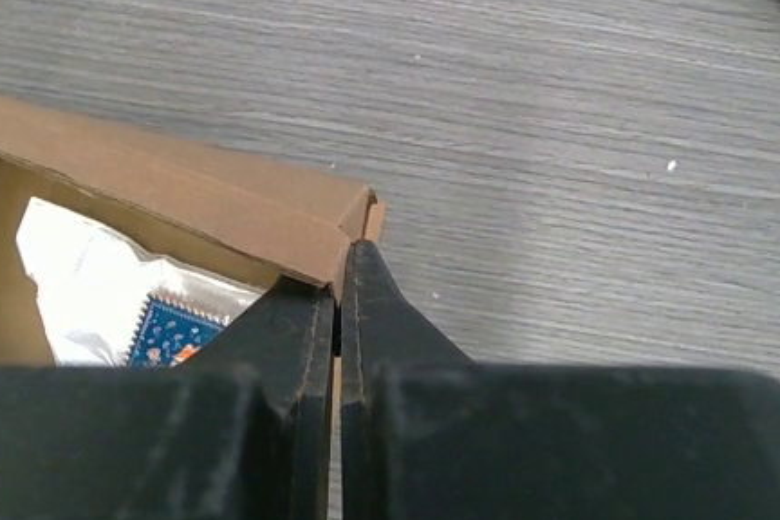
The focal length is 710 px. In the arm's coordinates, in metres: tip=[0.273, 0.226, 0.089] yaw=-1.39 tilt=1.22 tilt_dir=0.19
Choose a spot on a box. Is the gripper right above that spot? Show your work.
Box: pixel (253, 219)
Spot straight below the gripper: (347, 308)
Error right in the image ~ -0.011 m
Error up in the image ~ -0.005 m (measured in the arm's xy plane; from this camera angle, the point appears above the landing spot)
Image right, in the arm's axes = (cos(yaw), sin(yaw)) = (cos(-1.39), sin(-1.39)) = (0.180, -0.984)
Image up, in the arm's axes = (-sin(yaw), cos(yaw)) = (0.984, 0.180)
Move = error right * image right + error up * image up = -0.011 * (0.180, -0.984) + (-0.005) * (0.984, 0.180) = (-0.007, 0.010) m
New position = tip + move = (0.273, 0.226) + (-0.007, 0.010) = (0.266, 0.236) m
Length of the move = sqrt((-0.007)**2 + 0.010**2) = 0.012 m
Lined up (within 0.02 m)? 0.012 < 0.02, so yes
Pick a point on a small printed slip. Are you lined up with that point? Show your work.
Small printed slip: pixel (174, 331)
Spot straight below the gripper: (347, 308)
Error right in the image ~ -0.049 m
Error up in the image ~ -0.009 m
Image right, in the arm's axes = (cos(yaw), sin(yaw)) = (cos(-1.39), sin(-1.39)) = (0.180, -0.984)
Image up, in the arm's axes = (-sin(yaw), cos(yaw)) = (0.984, 0.180)
Move = error right * image right + error up * image up = -0.049 * (0.180, -0.984) + (-0.009) * (0.984, 0.180) = (-0.018, 0.047) m
New position = tip + move = (0.273, 0.226) + (-0.018, 0.047) = (0.255, 0.273) m
Length of the move = sqrt((-0.018)**2 + 0.047**2) = 0.050 m
Lined up (within 0.02 m)? 0.050 >= 0.02, so no
